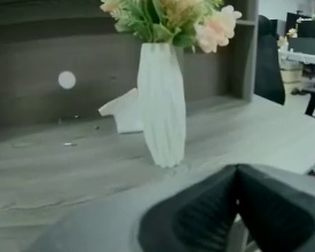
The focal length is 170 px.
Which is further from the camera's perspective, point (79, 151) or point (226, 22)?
point (79, 151)

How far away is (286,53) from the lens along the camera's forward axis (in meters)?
1.890

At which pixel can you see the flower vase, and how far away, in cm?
(160, 117), 27.0 cm

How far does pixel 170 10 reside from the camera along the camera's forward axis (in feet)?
0.656

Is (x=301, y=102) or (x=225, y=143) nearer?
(x=225, y=143)

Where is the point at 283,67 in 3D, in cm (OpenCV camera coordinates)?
(196.6, -87.2, 214.4)

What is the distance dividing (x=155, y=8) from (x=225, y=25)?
0.099 metres

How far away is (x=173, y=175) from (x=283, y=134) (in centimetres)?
26.3

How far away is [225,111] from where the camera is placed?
48.9 cm

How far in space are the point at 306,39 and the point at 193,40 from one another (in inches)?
101.30

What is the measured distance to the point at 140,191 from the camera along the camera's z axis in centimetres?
28.5

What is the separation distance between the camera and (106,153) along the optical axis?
0.384 m

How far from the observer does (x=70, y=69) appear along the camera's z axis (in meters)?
0.496

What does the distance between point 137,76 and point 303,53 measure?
8.153 feet

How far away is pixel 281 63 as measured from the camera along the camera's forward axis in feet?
7.117

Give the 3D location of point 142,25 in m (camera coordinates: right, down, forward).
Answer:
(-0.027, -0.126, 0.210)

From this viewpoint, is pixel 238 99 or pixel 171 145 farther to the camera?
pixel 238 99

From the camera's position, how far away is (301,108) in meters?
1.796
